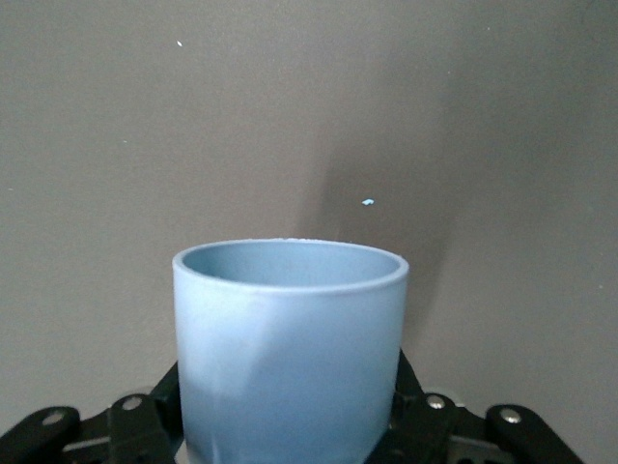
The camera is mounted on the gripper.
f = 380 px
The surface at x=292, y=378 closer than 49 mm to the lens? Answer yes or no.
No.
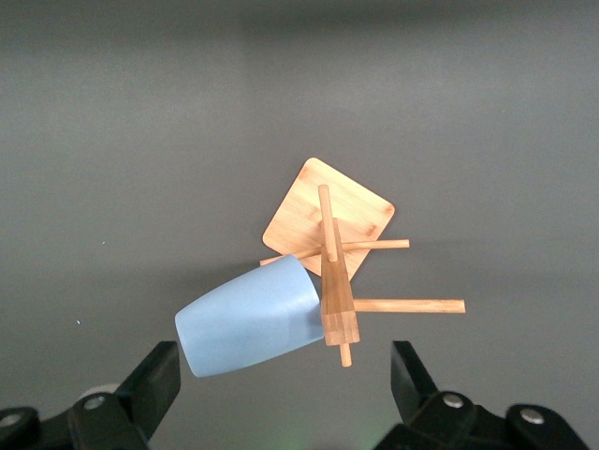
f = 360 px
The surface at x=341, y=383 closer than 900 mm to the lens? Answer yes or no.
Yes.
